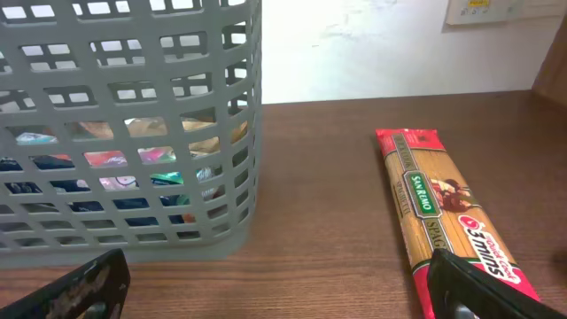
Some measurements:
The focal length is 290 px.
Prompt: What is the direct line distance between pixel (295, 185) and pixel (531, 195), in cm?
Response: 28.6 cm

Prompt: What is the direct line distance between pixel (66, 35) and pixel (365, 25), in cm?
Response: 51.0 cm

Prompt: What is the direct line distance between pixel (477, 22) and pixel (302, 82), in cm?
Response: 34.1 cm

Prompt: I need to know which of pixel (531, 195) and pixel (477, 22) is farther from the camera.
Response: Pixel (477, 22)

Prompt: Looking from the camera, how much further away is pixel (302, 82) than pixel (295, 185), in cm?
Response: 21.9 cm

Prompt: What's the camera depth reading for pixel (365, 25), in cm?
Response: 53.6 cm

